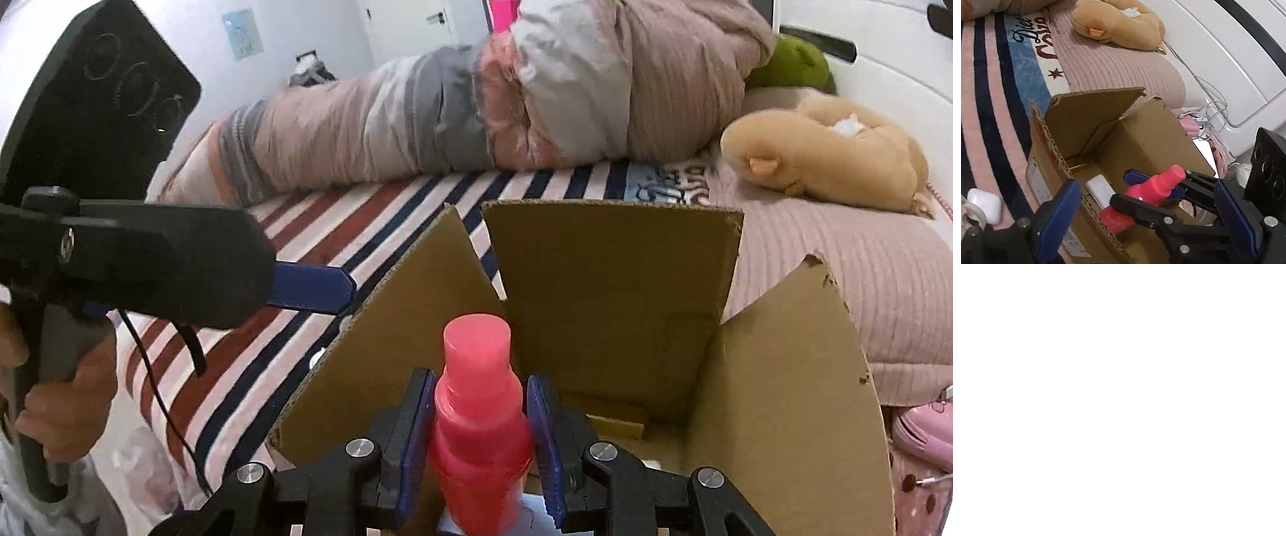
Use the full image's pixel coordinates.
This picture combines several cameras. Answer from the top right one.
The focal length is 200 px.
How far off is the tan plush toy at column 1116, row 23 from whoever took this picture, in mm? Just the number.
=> 441
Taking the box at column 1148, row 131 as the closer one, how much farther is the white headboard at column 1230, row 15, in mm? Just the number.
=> 261
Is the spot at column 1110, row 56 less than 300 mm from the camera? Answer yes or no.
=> No.
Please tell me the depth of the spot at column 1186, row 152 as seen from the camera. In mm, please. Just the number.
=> 271
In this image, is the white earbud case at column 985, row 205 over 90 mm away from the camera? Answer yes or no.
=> Yes.
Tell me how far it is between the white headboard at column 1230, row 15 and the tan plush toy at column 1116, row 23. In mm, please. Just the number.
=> 437
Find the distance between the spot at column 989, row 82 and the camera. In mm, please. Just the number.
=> 322
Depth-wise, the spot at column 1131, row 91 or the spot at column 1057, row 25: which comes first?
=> spot at column 1131, row 91
